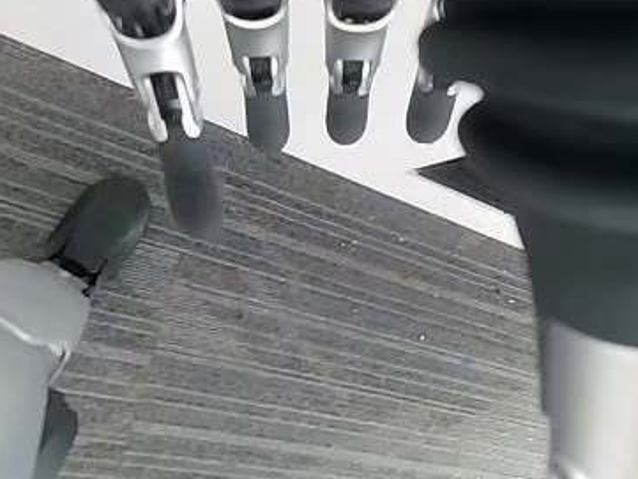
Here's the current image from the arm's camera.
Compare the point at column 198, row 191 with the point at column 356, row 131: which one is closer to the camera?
The point at column 198, row 191
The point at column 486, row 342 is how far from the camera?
78.2 cm
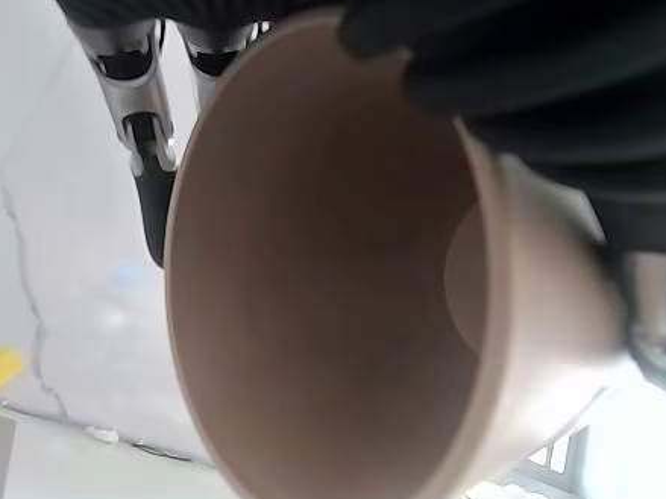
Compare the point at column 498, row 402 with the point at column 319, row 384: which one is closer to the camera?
The point at column 498, row 402
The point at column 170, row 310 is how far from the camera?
11.2 cm
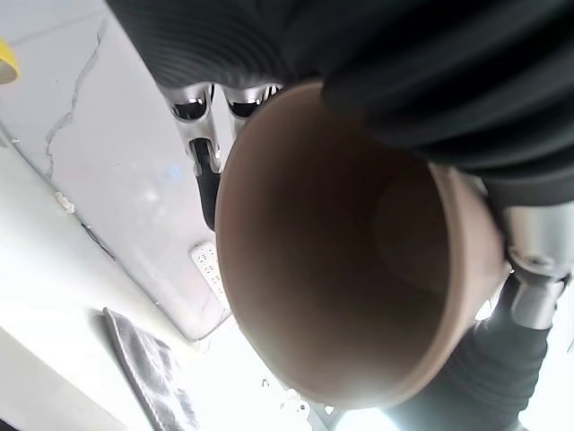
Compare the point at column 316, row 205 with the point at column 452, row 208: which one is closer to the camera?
The point at column 452, row 208
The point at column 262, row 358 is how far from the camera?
9.8 cm
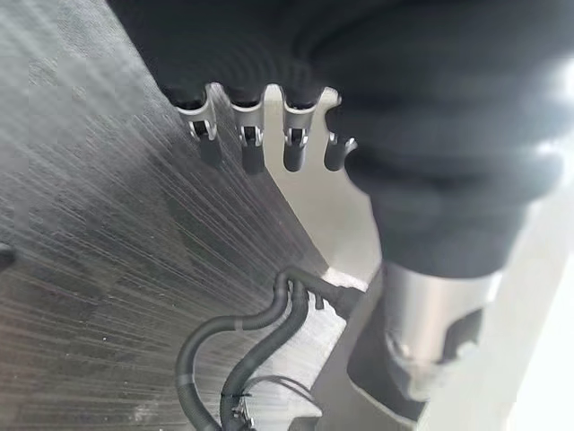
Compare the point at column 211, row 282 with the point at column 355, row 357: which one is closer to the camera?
The point at column 355, row 357
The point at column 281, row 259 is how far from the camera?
124.6 cm
